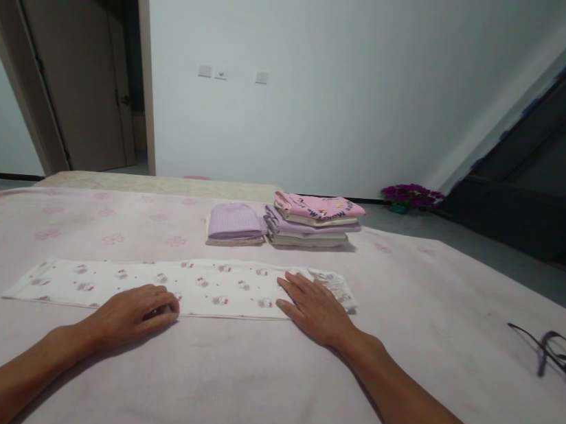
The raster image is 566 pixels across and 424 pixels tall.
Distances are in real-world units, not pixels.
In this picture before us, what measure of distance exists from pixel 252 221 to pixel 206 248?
148 millimetres

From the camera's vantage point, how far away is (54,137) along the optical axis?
134.3 centimetres

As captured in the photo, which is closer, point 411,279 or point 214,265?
point 214,265

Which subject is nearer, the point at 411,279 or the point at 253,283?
the point at 253,283

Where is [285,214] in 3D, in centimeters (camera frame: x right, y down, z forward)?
(0.4, 0.8, 53.7)

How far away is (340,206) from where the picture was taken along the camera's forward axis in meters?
0.578

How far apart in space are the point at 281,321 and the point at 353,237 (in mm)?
467

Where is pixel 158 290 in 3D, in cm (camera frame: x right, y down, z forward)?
(-20.0, 17.0, 31.1)

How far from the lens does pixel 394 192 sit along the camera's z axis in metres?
2.519

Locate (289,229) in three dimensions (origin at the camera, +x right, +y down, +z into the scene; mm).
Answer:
(11, 59, 552)

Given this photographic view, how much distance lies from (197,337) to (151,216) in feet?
1.455

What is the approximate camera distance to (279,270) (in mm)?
486

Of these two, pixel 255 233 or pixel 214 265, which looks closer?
pixel 214 265

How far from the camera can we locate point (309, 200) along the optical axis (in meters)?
0.609

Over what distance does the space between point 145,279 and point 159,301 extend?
0.110 meters

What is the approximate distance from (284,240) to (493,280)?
21.39 inches

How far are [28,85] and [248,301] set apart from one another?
84.87 inches

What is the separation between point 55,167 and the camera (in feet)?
4.787

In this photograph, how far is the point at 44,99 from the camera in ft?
3.873

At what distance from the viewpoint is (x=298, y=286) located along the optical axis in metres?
0.435

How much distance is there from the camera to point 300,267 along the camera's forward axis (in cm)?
51.2
